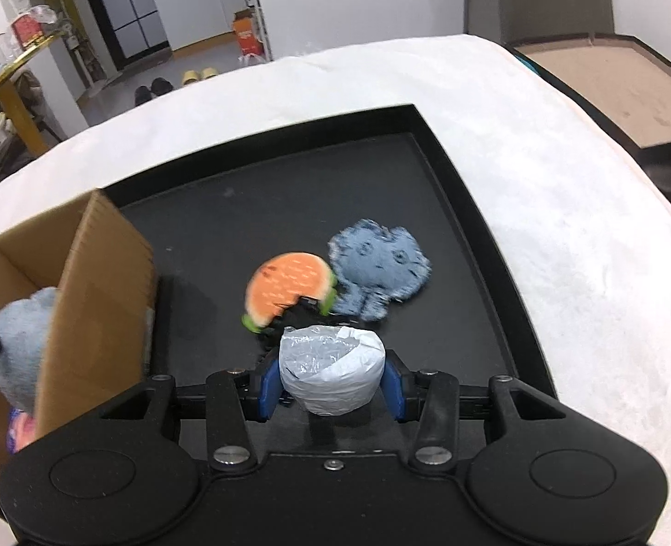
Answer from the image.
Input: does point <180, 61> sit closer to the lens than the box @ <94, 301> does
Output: no
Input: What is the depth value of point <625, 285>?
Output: 192 millimeters
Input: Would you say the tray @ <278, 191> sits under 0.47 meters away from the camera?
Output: yes
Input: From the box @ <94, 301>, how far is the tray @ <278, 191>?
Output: 178 millimeters
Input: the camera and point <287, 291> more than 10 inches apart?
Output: no
